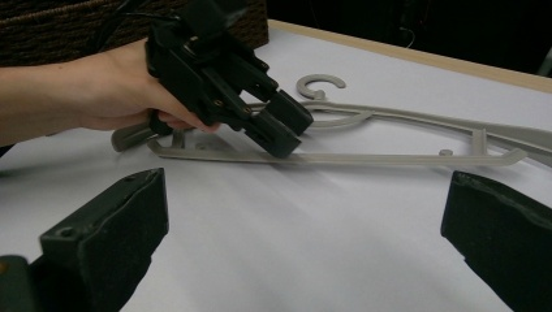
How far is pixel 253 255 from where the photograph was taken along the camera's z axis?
20.3 centimetres

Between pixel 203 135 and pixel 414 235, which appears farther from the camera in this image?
pixel 203 135

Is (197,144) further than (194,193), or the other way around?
(197,144)

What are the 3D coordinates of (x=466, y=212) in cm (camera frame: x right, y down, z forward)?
(5.5, 1.6, 8.1)

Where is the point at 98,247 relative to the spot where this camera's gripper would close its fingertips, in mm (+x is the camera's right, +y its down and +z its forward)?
(-46, 13, -54)

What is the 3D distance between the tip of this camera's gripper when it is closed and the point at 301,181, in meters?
0.144

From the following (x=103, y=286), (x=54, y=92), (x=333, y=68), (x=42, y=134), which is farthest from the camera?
(x=333, y=68)

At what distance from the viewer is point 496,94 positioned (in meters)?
0.331

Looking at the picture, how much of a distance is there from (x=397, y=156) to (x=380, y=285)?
115 millimetres

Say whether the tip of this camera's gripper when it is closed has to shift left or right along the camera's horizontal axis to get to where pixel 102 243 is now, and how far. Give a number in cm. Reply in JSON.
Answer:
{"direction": "left", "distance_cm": 4.5}

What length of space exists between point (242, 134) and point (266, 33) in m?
0.278

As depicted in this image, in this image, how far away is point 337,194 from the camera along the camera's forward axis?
23.9 cm

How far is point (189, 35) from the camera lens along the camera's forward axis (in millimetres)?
218

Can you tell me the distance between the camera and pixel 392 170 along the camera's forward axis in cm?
25.4

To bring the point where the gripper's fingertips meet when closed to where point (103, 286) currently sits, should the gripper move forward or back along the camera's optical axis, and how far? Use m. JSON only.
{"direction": "back", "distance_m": 0.052}

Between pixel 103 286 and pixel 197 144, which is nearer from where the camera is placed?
pixel 103 286

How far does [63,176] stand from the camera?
28.8 centimetres

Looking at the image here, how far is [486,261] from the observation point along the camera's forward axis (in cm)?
7.6

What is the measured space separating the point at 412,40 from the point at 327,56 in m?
1.437

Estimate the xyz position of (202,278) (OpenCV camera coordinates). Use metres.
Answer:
(-0.050, 0.084, 0.193)

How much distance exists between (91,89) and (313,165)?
0.200m

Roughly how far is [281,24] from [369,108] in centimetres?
44.2

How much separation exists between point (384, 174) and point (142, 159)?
0.793ft

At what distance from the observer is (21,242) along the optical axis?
0.753 ft

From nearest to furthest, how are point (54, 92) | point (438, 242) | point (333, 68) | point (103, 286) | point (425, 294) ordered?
1. point (103, 286)
2. point (425, 294)
3. point (438, 242)
4. point (54, 92)
5. point (333, 68)

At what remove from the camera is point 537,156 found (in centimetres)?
24.6

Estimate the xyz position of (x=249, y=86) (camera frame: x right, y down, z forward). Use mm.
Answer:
(-23, -61, 251)
